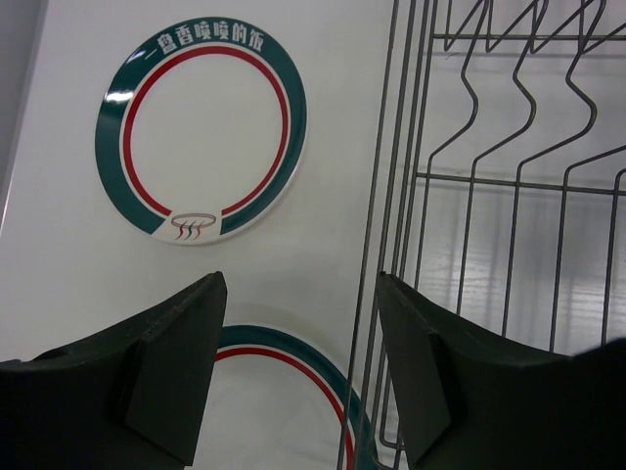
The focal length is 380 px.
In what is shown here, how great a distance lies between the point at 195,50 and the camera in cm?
34.9

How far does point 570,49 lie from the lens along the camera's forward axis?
0.29 meters

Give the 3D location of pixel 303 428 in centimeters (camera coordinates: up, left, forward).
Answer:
(-14.9, 1.0, 29.4)

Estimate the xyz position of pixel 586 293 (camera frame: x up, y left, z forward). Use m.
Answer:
(-0.041, -0.190, 0.268)

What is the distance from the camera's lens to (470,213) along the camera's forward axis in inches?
11.42

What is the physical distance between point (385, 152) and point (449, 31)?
112 millimetres

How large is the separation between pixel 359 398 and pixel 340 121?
0.22 meters

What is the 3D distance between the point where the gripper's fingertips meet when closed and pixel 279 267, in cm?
16.8

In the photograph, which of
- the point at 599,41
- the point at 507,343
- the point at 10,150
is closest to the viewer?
the point at 507,343

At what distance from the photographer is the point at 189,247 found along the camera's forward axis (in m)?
0.33

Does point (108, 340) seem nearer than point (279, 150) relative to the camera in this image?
Yes

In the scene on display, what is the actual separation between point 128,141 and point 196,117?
68 millimetres

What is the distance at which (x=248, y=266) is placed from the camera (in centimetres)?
32.0

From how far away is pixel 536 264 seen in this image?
0.28m

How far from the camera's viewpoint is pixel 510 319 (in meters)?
0.28

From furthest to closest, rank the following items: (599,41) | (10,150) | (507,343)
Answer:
(10,150) → (599,41) → (507,343)

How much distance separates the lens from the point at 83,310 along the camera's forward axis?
0.35 metres

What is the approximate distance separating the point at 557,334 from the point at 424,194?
0.14 metres

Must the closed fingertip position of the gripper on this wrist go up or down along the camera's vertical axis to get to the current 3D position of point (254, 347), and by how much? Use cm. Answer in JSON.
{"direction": "down", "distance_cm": 7.1}

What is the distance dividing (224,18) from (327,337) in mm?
289

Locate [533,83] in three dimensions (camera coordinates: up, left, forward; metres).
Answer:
(0.117, -0.167, 0.292)

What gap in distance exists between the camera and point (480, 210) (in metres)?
0.29

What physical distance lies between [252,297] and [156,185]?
0.13m

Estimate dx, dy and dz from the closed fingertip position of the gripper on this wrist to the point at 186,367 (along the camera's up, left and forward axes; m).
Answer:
(-0.017, 0.028, -0.047)

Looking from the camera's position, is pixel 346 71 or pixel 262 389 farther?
pixel 346 71

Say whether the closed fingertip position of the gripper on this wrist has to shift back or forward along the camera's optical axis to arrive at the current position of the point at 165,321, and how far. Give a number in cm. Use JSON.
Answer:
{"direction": "back", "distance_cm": 5.5}

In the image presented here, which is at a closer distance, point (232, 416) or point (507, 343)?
point (507, 343)
